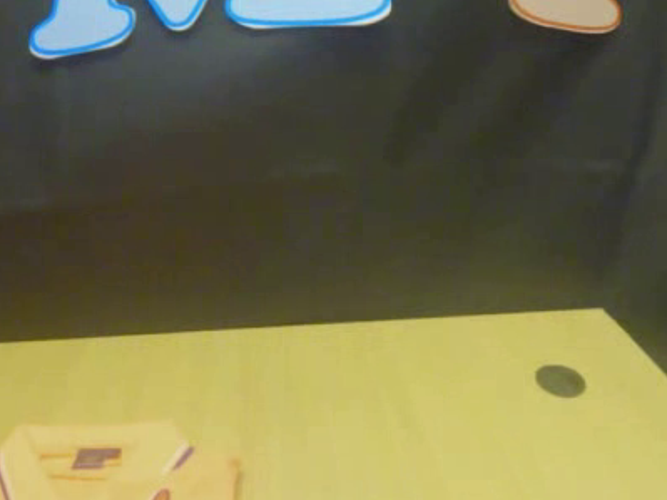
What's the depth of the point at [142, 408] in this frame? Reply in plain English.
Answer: The point at [142, 408] has a depth from the camera of 483 mm.
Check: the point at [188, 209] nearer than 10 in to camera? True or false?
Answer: False.
